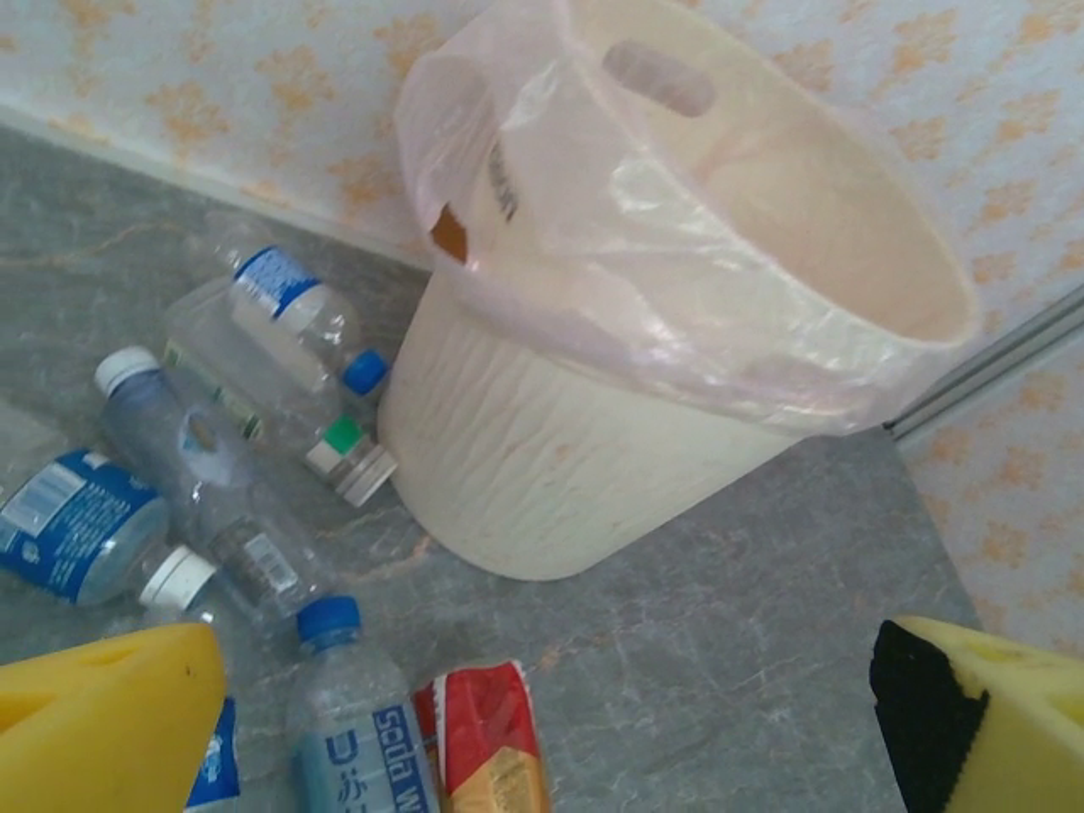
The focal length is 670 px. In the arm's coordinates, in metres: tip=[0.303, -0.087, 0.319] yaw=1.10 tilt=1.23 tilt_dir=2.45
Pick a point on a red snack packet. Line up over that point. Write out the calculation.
Red snack packet: at (483, 746)
Spot straight below the gripper: below the picture
Gap right in the picture ≈ 0.112 m
Gap up in the picture ≈ 0.055 m
Picture right, in the arm's axes = (cos(yaw), sin(yaw)) = (cos(1.10), sin(1.10)) = (0.454, 0.891)
Picture up, in the arm's axes = (-sin(yaw), cos(yaw)) = (-0.891, 0.454)
Move = gap right · picture right + gap up · picture up = 0.112 · (0.454, 0.891) + 0.055 · (-0.891, 0.454) = (0.002, 0.125) m
Target = tip + move = (0.303, -0.087) + (0.002, 0.125) = (0.305, 0.038) m
Length of the move = √(0.002² + 0.125²) = 0.125 m
Lined up to begin with (within 0.02 m)? 0.125 ≥ 0.02, so no
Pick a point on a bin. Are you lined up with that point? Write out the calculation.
Bin: at (559, 458)
Spot straight below the gripper: below the picture
Gap right in the picture ≈ 0.104 m
Gap up in the picture ≈ 0.174 m
Picture right, in the arm's axes = (cos(yaw), sin(yaw)) = (cos(1.10), sin(1.10)) = (0.454, 0.891)
Picture up, in the arm's axes = (-sin(yaw), cos(yaw)) = (-0.891, 0.454)
Move = gap right · picture right + gap up · picture up = 0.104 · (0.454, 0.891) + 0.174 · (-0.891, 0.454) = (-0.108, 0.172) m
Target = tip + move = (0.303, -0.087) + (-0.108, 0.172) = (0.195, 0.085) m
Length of the move = √((-0.108)² + 0.172²) = 0.203 m
Lined up (within 0.02 m)? 0.203 ≥ 0.02, so no
